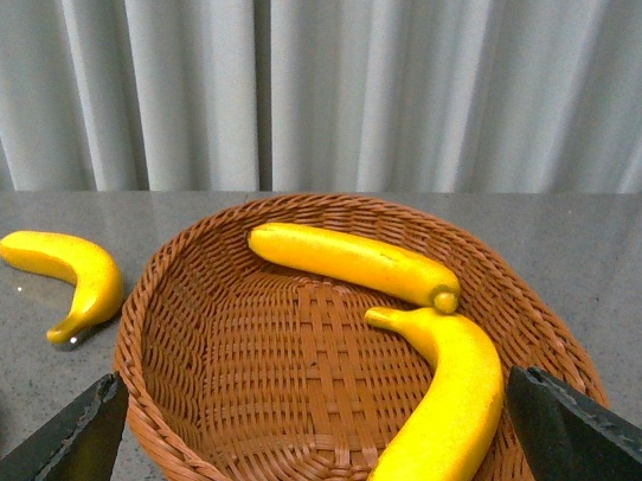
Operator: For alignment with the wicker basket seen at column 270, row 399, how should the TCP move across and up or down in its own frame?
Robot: That's 0.5 centimetres left and 14.5 centimetres down.
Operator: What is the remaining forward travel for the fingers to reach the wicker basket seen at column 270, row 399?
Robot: Something like 14.0 centimetres.
